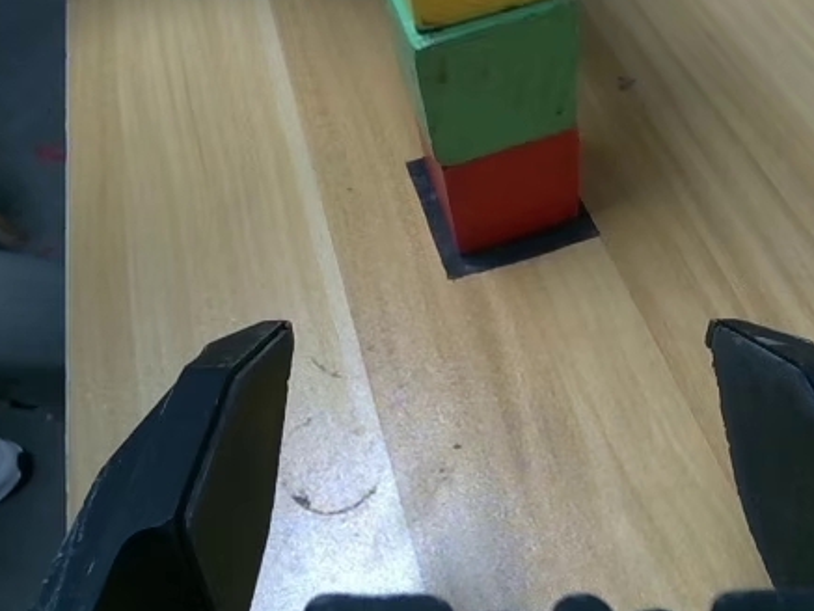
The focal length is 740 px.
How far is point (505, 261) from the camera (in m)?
0.221
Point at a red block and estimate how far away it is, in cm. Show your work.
Location: (505, 196)
Edges: (438, 197), (578, 186)
Size in the image = √((578 - 438)² + (197 - 186)²) = 140 px
Real size ≈ 4.2 cm
Depth = focal length × real size / size in the image = 740 × 4.2 / 140 = 22.2 cm
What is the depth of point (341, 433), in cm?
19.8
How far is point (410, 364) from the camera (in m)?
0.207
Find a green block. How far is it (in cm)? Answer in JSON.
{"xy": [490, 81], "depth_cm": 17.9}
